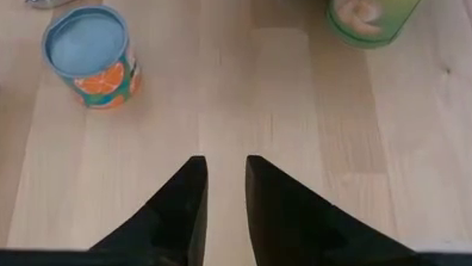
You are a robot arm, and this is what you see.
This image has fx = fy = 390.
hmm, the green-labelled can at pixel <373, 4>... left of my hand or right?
right
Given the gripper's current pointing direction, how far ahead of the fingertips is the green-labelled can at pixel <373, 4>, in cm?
19.8
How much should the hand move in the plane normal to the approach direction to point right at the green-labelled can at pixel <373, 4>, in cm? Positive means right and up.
(12.7, 2.7)
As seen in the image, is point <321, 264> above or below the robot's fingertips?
below
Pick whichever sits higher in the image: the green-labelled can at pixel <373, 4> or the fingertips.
the green-labelled can at pixel <373, 4>
